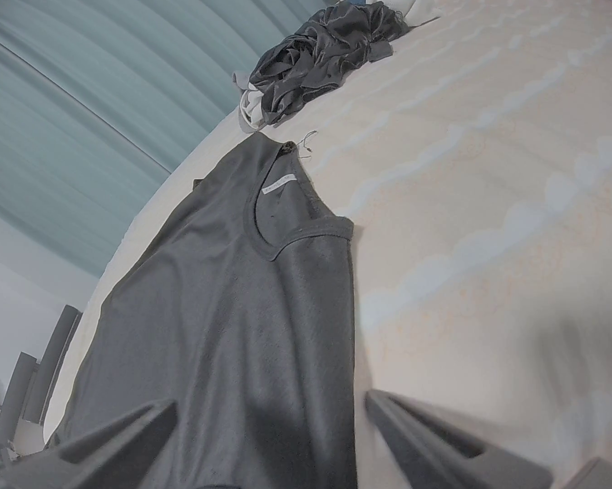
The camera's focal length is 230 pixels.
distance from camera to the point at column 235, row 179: 30.2 cm.
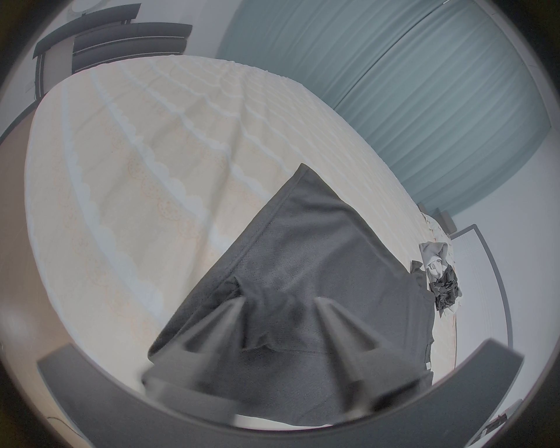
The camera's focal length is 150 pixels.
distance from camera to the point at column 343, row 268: 18.5 cm.
